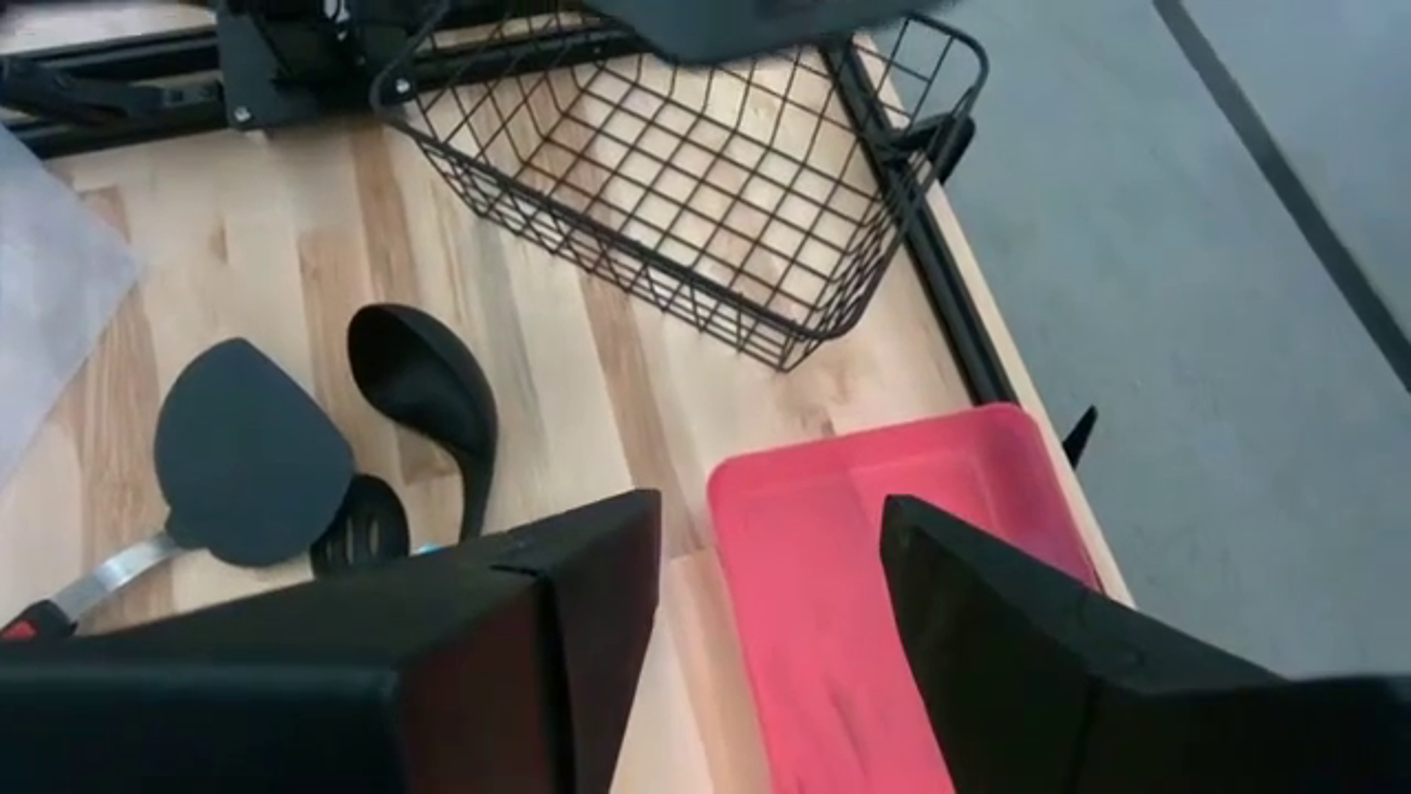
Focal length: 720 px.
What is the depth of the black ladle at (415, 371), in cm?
40.1
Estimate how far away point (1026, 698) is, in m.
0.068
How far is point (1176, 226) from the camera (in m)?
1.587
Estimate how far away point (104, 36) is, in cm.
50.9
